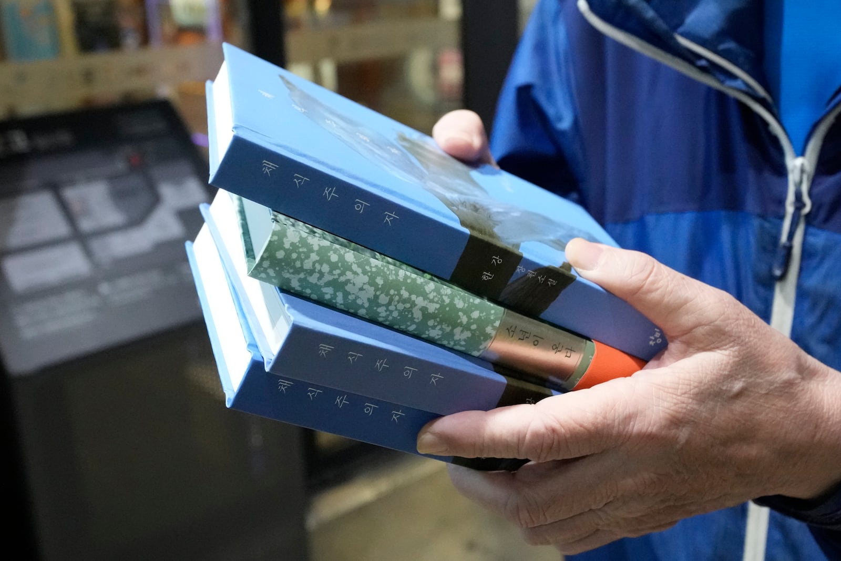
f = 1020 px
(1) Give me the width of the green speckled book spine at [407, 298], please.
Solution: 2.3 cm
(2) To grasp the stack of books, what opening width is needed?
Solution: 11.5 cm
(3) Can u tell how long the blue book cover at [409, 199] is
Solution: 19.9 cm
